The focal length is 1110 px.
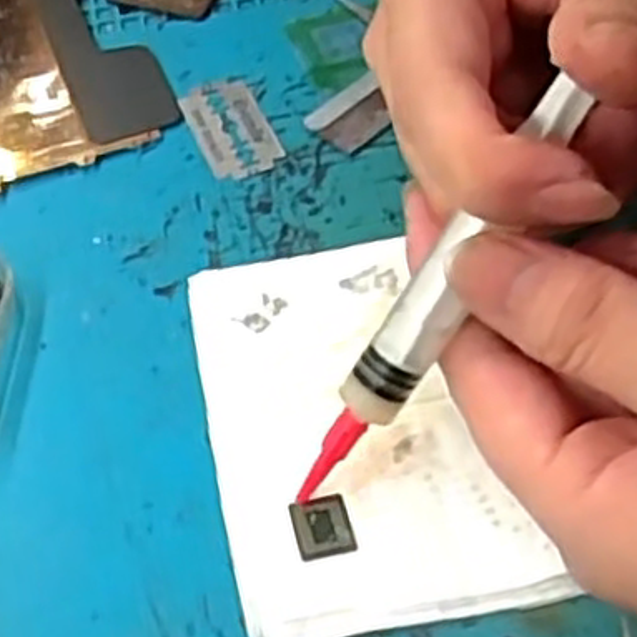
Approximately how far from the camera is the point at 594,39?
20.2 cm

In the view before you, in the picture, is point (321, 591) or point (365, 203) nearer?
point (321, 591)

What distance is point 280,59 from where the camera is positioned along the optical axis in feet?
1.15

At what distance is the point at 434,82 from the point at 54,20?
0.19 metres

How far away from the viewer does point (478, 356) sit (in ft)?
0.77

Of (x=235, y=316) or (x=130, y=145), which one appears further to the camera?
(x=130, y=145)

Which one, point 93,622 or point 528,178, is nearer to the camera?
point 528,178

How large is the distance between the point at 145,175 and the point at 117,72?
4.6 cm

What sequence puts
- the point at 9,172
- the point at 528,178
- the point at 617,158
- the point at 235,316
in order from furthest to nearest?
the point at 9,172
the point at 235,316
the point at 617,158
the point at 528,178

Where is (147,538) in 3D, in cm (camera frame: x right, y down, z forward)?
(-3.9, 5.0, 25.4)

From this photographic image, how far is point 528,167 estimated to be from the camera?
0.21 meters

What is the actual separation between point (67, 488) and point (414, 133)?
0.12 meters

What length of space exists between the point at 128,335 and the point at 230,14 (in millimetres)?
134

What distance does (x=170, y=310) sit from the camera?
29.3 centimetres

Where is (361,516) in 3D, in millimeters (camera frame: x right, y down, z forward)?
(9, 44, 252)

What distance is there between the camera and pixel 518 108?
260 mm

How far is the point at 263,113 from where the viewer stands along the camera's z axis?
0.34 m

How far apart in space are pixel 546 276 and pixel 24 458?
0.426 feet

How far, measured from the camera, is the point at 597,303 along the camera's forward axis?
211mm

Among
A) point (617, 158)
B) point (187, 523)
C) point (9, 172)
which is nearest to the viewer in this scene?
point (617, 158)

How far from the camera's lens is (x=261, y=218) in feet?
1.02

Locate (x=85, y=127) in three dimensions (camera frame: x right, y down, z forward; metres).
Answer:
(-0.071, -0.058, 0.330)
